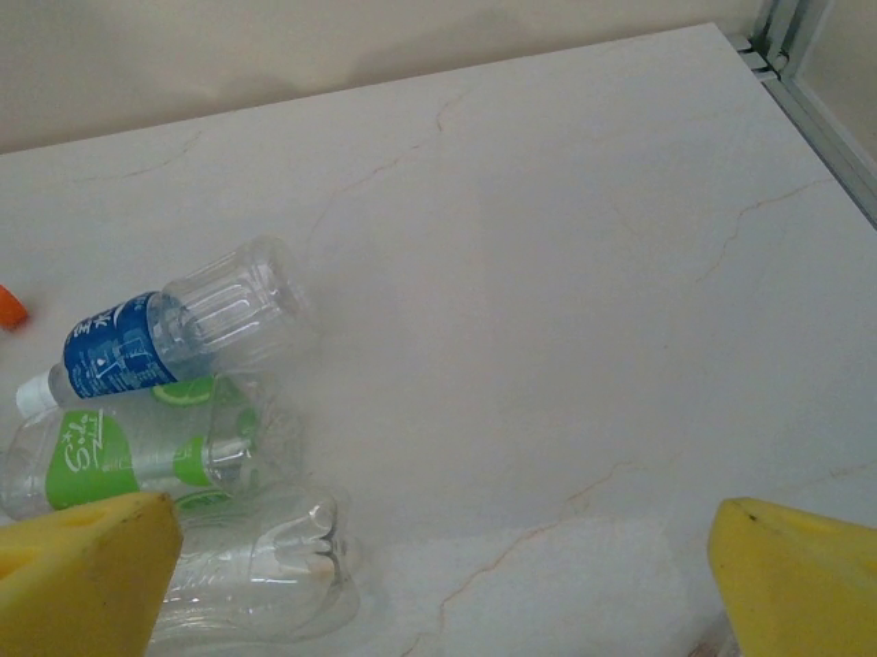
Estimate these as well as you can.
If a banner gradually covered the image from the top down, which of the blue-labelled bottle seen at 130,341 or the green-labelled bottle seen at 110,460 would be hidden first?
[A] the green-labelled bottle [B] the blue-labelled bottle
[B]

Would an arrow drawn from the gripper pointing away from the green-labelled bottle seen at 110,460 aim to the left or right?
[A] right [B] left
[A]

Which side, right or left, should the arm veer to avoid clipping the green-labelled bottle seen at 110,460?
[A] left [B] right
[B]

